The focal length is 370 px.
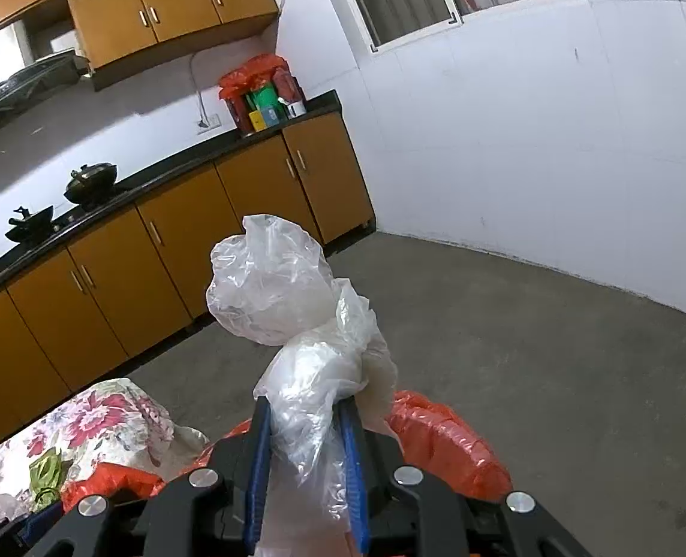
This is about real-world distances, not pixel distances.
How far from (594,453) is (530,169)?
94.9cm

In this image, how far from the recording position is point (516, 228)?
4.441ft

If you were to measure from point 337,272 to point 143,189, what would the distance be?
100.8cm

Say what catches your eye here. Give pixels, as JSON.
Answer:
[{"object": "clear plastic bag", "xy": [301, 333]}]

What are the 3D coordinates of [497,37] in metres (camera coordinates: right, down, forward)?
(0.540, -0.826, 0.980)

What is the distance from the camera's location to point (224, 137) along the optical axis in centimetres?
208.9

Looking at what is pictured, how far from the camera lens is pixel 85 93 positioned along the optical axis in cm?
157.9

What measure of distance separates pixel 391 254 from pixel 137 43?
173.7 cm

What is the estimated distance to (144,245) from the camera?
1501mm

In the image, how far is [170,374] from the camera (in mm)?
1452

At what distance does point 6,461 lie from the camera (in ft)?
1.136

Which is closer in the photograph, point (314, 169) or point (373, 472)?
point (373, 472)

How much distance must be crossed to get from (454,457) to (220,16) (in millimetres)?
2207

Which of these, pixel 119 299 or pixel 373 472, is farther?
pixel 119 299

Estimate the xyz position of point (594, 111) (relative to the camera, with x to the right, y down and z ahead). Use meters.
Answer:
(0.771, -0.523, 0.845)

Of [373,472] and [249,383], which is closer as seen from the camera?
[373,472]

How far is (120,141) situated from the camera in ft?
5.812

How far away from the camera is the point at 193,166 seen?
1558 mm
